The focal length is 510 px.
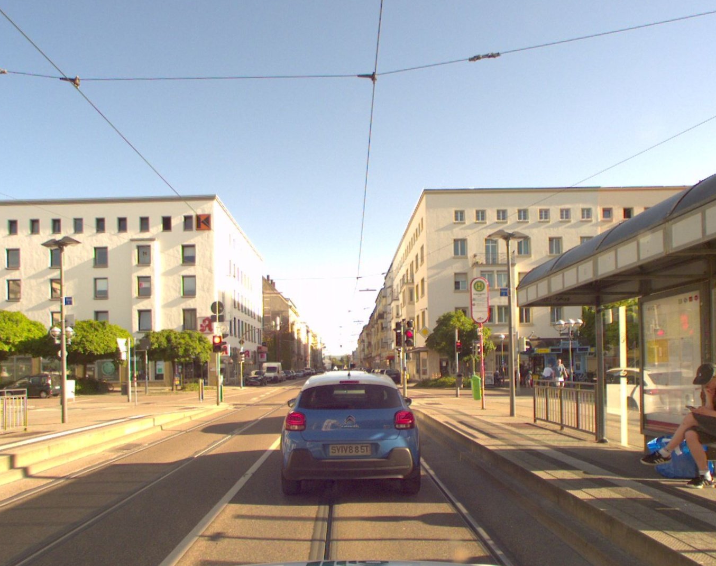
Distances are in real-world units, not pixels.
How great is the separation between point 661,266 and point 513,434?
11.7 feet

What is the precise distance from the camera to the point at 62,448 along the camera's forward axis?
8.55 meters

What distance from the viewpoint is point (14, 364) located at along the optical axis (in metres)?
46.9

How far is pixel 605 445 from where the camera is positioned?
25.3 ft

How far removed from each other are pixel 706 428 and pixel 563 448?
2.40m

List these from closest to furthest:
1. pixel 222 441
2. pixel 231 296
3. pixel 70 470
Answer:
pixel 70 470 < pixel 222 441 < pixel 231 296

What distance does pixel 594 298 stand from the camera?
339 inches

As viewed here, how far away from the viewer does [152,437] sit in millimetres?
11506

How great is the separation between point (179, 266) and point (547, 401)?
43.7 metres

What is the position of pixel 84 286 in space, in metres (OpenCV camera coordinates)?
(-25.99, 0.53, 48.21)

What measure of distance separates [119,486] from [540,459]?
217 inches

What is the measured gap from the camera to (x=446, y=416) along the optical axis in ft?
39.5

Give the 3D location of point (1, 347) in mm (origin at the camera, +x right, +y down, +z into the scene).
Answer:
(-25449, 4607, 35452)

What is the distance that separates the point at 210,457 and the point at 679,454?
6.92 metres

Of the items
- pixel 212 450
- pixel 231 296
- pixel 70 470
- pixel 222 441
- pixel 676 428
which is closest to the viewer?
pixel 676 428

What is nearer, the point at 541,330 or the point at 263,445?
the point at 263,445

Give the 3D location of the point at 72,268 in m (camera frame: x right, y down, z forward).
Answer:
(-27.10, -1.16, 48.46)

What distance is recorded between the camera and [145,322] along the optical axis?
48396mm

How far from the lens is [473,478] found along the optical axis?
21.7 ft

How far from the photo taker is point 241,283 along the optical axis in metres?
60.7

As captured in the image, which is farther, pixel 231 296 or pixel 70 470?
pixel 231 296

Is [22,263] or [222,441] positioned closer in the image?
[222,441]

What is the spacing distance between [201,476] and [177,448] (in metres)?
3.12
